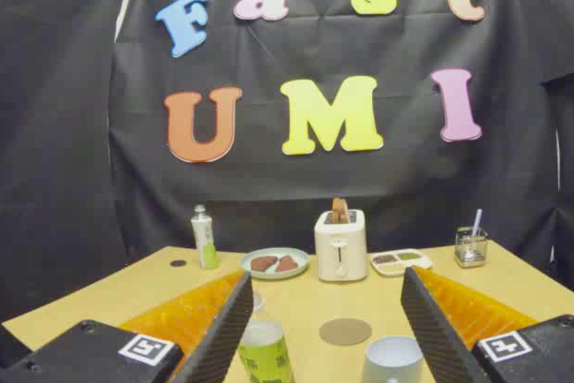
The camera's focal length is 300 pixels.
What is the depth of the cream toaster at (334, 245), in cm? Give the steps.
Real span ≈ 11.9 cm
Endpoints: (315, 247), (365, 244)
Span in pixels = √((365 - 315)² + (247 - 244)²) = 50 px
Depth = focal length × real span / span in pixels = 300 × 11.9 / 50 = 71.4 cm
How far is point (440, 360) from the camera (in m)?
0.076
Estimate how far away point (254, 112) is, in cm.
103.2
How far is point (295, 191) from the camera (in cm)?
99.0
